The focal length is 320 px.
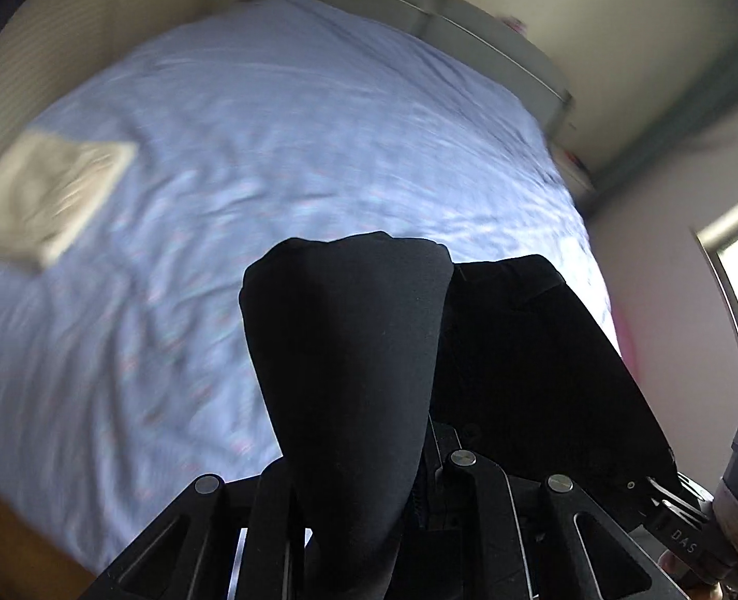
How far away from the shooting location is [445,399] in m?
0.17

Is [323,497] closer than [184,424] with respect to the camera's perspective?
Yes

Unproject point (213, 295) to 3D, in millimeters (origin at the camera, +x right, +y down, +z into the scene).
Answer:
(-183, -7, 346)

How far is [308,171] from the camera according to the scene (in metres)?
0.51

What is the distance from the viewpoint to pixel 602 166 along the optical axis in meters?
1.61

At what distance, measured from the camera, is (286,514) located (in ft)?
0.20

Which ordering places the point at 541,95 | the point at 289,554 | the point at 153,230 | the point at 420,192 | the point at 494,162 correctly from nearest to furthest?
the point at 289,554, the point at 153,230, the point at 420,192, the point at 494,162, the point at 541,95

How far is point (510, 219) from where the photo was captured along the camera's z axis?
74.9cm

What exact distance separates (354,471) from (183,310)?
33.1 cm

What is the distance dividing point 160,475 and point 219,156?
0.46 metres

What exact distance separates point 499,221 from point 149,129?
2.544 ft

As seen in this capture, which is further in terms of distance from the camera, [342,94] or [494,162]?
[494,162]

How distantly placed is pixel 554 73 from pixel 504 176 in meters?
1.16

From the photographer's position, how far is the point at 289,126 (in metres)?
0.54

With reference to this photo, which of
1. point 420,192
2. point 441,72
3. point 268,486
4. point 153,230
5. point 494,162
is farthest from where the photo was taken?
point 441,72

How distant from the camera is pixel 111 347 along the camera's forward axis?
0.879ft

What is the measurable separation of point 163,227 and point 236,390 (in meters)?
0.23

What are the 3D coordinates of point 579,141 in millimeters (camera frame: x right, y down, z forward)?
(1438, -1130, 1665)

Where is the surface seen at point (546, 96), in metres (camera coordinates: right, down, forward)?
(0.970, -1.155, 1.314)

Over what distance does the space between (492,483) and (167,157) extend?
0.56 meters

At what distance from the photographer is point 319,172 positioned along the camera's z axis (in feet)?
1.70

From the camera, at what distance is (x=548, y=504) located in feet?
0.19

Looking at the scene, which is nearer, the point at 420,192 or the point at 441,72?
the point at 420,192
